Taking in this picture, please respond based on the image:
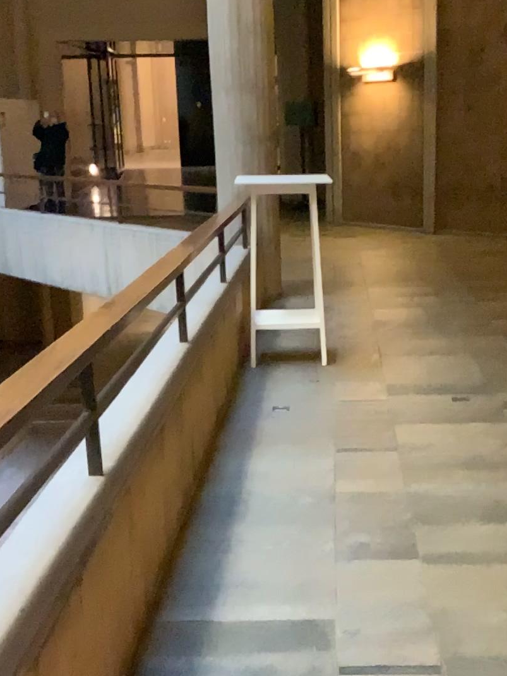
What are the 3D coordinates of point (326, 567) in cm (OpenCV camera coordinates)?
(26, 81, 353)

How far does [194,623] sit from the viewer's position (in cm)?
319

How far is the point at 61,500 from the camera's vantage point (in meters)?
2.64

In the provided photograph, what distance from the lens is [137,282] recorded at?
3.47 meters

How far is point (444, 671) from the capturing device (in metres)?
2.82

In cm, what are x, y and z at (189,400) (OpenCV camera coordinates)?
(-27, 27, 430)

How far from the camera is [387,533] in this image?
12.4 feet

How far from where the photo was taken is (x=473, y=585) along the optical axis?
3.32 meters

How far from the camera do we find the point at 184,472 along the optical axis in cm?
407

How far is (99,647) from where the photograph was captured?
8.78 feet

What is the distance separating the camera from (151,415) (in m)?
3.58
